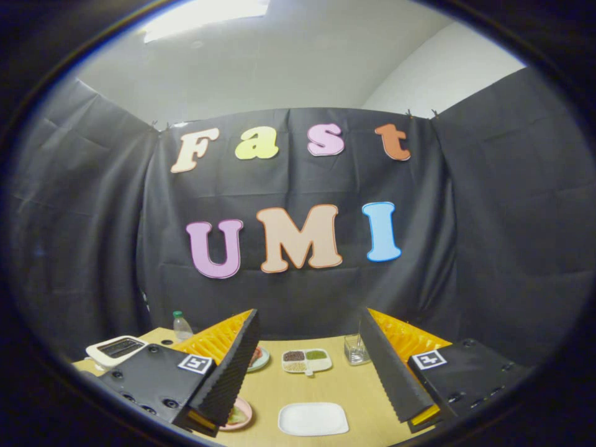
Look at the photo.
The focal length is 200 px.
The camera sees the small bottle at x=182, y=325 at a depth of forty-eight centimetres.
A string stretched from pixel x=300, y=288 to the small divided dish at x=307, y=361 would measure thirty-nine centimetres.
The 3D distance between pixel x=190, y=141 and the small bottle at x=182, y=325 comes to one hundred ten centimetres.
In this image, the depth of the small divided dish at x=307, y=361 is roughly fifty-one centimetres.
Pixel x=300, y=288 has a depth from the camera of eighty-five centimetres.
